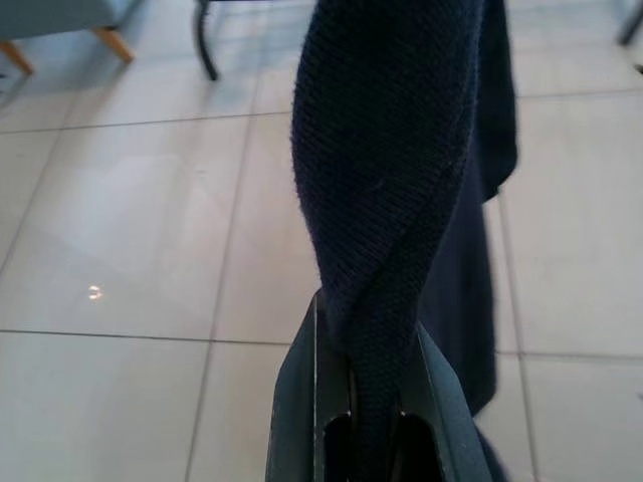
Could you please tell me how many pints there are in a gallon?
Eight pints
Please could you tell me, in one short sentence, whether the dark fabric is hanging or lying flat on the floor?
The dark fabric is hanging.
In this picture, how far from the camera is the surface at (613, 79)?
0.925 metres
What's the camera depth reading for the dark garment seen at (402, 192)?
0.061 metres
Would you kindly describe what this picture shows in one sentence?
A gripper holds a dark navy knitted fabric item above a shiny, light-coloured tiled floor, with blurry furniture legs in the background.
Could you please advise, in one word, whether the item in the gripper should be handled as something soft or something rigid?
Soft
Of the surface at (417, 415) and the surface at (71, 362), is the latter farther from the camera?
Yes
